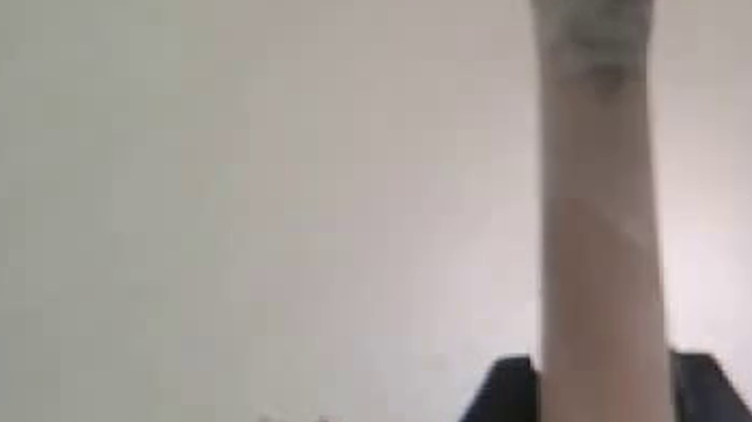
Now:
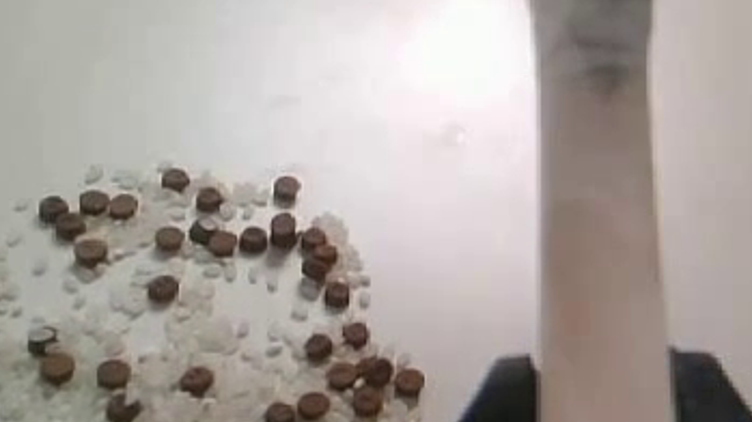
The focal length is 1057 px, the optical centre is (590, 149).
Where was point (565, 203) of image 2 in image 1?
moved
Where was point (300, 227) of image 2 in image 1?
out of view
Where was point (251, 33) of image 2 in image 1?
[418, 297]
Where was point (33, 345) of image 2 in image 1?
out of view
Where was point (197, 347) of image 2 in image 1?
out of view
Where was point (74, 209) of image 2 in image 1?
out of view
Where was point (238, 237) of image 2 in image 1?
out of view
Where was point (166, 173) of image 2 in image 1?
out of view
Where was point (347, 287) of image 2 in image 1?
out of view
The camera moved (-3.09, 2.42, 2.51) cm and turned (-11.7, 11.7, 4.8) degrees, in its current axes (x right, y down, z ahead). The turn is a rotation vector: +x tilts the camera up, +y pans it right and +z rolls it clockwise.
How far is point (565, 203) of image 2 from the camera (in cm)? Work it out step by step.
Same point in image 1: it moved, so can't triangulate
Depth ≈ 9.5 cm
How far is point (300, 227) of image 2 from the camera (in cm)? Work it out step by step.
Same point in image 1: out of view, so can't triangulate
Depth ≈ 31.6 cm
